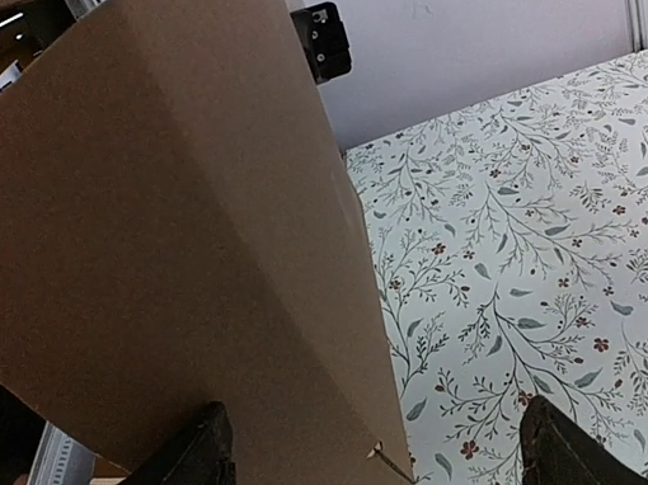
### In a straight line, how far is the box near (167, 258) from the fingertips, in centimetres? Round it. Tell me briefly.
Straight-line range from the fingertips to the box near (167, 258): 6 cm.

